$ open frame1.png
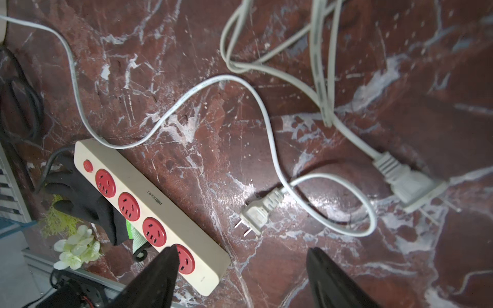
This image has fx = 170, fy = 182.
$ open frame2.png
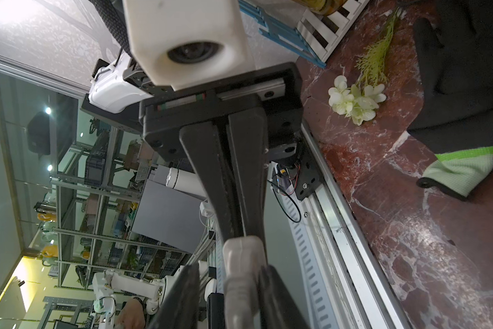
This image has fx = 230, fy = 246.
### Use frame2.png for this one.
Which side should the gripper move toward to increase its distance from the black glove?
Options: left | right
left

